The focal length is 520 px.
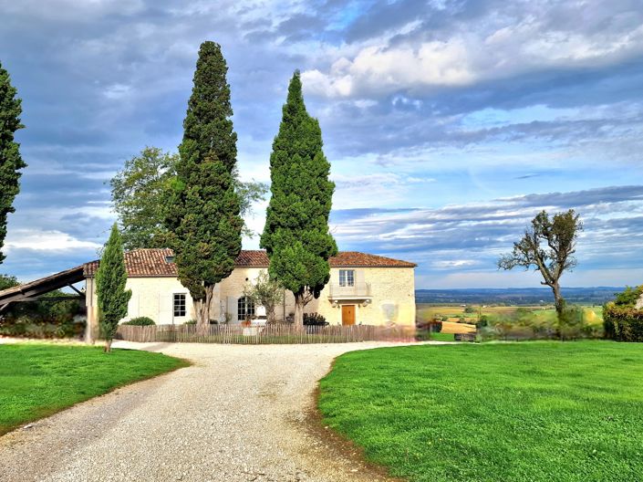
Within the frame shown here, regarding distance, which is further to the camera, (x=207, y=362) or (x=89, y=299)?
(x=89, y=299)

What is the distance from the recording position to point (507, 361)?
1794 cm

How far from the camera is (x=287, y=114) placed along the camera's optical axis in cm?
3288

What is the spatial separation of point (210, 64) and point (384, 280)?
67.9 feet

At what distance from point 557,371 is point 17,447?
13634mm

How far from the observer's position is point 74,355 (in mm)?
20094

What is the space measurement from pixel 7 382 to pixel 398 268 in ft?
103

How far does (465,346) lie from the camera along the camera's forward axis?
25.0 m

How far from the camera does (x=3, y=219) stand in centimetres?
2464

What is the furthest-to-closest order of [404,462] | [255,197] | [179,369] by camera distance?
1. [255,197]
2. [179,369]
3. [404,462]

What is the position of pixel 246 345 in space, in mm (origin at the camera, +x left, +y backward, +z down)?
(4122, -28703, 5756)

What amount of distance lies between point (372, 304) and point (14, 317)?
25.9 m

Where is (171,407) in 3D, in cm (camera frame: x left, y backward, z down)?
(344, -1198, 383)

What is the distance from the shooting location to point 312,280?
31.7m

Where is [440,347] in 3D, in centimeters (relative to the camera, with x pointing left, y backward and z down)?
(-564, -2456, 501)

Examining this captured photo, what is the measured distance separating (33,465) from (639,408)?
35.8 ft

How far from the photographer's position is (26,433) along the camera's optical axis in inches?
392

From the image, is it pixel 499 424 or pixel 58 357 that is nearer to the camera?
pixel 499 424

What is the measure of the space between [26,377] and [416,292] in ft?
105

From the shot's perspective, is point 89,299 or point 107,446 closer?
point 107,446

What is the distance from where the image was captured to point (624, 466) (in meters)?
7.05

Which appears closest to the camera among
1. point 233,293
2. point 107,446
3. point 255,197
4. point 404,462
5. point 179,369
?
point 404,462

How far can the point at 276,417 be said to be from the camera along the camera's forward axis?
35.7 feet
